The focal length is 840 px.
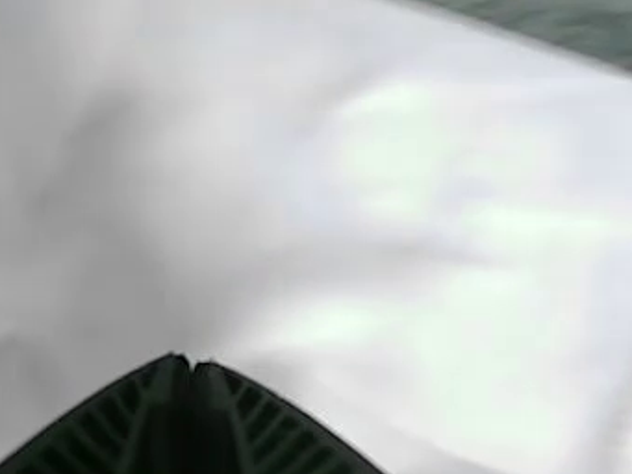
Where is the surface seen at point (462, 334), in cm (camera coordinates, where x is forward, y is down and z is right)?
(18.4, 2.1, 3.2)

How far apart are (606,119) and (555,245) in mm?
31

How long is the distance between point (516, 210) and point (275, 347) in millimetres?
62

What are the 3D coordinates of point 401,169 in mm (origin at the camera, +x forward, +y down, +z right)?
(193, -15, 19)

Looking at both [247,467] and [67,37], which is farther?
[67,37]

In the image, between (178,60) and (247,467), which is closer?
(247,467)

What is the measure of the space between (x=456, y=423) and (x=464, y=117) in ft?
0.225

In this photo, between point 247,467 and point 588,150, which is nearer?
point 247,467

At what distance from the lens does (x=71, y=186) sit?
7.52 inches

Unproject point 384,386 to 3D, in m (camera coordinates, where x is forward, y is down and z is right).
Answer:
(0.182, 0.032, 0.015)

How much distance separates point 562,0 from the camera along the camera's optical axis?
201 millimetres

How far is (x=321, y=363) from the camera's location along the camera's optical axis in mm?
183

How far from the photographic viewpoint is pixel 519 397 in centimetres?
18.1

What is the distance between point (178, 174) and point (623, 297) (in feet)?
0.333

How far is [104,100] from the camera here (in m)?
0.195

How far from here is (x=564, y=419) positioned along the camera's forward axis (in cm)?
18.0

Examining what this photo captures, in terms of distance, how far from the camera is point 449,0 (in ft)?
0.665

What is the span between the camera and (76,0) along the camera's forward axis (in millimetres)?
196

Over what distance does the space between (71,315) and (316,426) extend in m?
0.091

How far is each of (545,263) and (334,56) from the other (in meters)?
0.068

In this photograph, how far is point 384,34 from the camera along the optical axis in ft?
0.658
